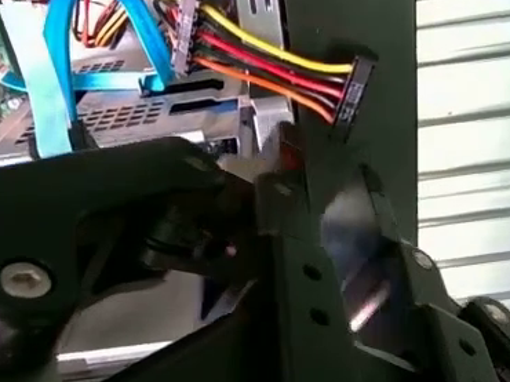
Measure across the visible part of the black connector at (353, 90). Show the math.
Actual span ~ 2.2 cm
Edge pixels: (336, 137), (366, 57)
Span in pixels = sqrt((366 - 336)**2 + (137 - 57)**2) = 85 px
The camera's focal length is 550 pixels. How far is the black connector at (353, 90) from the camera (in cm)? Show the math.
Distance = focal length * actual span / span in pixels = 550 * 2.2 / 85 = 14.2 cm
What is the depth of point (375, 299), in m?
0.12
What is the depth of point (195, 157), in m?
0.11
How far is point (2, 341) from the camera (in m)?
0.07
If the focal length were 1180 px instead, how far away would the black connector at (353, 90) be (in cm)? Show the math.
Distance = focal length * actual span / span in pixels = 1180 * 2.2 / 85 = 30.5 cm
